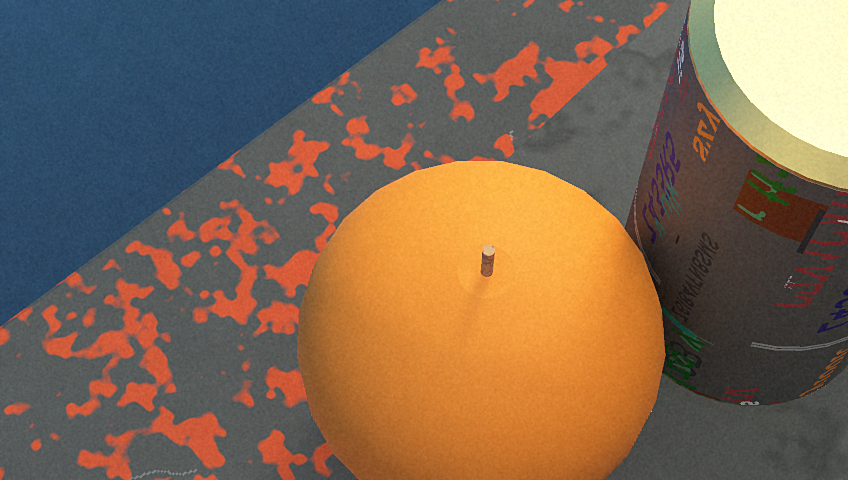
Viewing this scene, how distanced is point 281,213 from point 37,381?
0.077 meters

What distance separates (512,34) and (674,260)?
12.0cm

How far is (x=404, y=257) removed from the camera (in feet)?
0.960

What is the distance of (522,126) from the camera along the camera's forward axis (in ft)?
1.293

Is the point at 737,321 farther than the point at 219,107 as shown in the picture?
No

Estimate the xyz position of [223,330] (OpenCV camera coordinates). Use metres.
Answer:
(-0.052, 0.024, 0.367)

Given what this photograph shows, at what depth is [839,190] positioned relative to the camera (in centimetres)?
25.1

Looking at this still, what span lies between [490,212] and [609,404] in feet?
0.154

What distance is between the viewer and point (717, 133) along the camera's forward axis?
262 mm

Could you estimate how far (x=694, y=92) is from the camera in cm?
26.5

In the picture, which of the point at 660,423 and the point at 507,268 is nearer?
the point at 507,268

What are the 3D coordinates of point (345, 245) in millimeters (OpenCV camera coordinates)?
(-17, 1, 305)

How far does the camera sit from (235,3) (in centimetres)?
94.2

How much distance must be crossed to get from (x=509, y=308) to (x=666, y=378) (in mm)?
89

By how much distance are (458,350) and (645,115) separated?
13.6 cm

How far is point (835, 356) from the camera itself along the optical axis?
12.95 inches

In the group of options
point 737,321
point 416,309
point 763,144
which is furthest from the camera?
point 737,321

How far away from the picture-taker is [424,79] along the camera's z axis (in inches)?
15.78

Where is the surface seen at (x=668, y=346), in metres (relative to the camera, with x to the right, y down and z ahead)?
(0.059, 0.026, 0.342)

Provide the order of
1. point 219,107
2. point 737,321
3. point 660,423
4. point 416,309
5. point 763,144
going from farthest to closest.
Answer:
point 219,107
point 660,423
point 737,321
point 416,309
point 763,144

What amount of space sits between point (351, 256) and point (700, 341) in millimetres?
86

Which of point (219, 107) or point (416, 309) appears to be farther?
point (219, 107)

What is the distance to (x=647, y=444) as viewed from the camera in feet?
1.156
